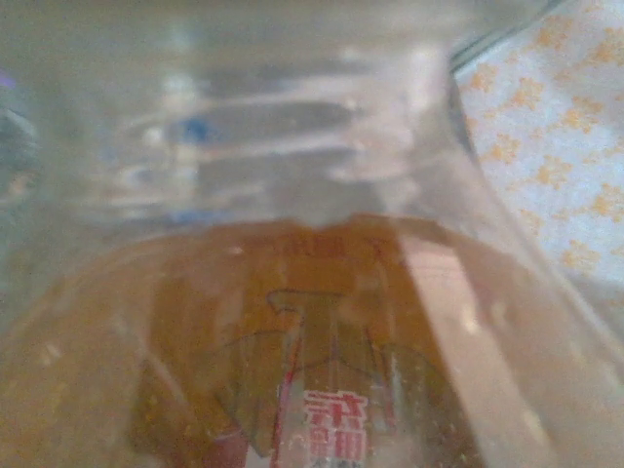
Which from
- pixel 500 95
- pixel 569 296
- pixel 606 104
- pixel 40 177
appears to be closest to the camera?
pixel 40 177

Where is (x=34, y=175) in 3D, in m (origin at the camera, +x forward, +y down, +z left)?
(0.305, -0.048, 0.219)

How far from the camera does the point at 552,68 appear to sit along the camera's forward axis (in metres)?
0.608

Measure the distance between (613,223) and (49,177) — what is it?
700 mm

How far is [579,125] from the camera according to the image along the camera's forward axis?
1.903 feet

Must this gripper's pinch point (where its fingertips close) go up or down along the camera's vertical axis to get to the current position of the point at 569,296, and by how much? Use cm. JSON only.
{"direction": "down", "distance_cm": 6.3}

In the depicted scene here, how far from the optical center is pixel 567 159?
596 millimetres

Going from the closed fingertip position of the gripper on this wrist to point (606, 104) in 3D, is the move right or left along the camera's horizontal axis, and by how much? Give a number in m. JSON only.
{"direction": "right", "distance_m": 0.433}

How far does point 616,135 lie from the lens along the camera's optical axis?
1.784 ft

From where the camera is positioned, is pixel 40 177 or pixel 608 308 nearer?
pixel 40 177

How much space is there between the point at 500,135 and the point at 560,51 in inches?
5.85

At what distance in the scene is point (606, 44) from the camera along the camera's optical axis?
54.8cm

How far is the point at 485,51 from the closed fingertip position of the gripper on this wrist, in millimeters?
770

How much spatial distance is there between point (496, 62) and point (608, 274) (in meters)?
0.400

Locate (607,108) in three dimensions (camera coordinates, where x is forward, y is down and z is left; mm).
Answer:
(551, -183, -436)

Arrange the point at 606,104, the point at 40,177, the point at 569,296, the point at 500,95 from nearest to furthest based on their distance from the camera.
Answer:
the point at 40,177
the point at 606,104
the point at 569,296
the point at 500,95

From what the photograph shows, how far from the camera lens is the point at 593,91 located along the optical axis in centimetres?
56.3

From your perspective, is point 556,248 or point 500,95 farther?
point 500,95

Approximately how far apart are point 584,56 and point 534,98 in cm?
8.4

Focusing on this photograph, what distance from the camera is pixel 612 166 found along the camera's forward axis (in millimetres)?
549

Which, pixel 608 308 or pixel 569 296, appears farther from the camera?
pixel 569 296

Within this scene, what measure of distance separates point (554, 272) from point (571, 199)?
0.120m

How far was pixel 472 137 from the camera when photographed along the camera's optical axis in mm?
726

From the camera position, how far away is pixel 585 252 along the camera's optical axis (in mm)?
581

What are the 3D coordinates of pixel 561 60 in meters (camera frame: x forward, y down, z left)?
(0.597, -0.273, -0.399)

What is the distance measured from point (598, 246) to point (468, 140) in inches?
10.71

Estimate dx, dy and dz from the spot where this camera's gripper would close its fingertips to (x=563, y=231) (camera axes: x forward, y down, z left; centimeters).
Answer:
(51.2, -4.0, -40.6)
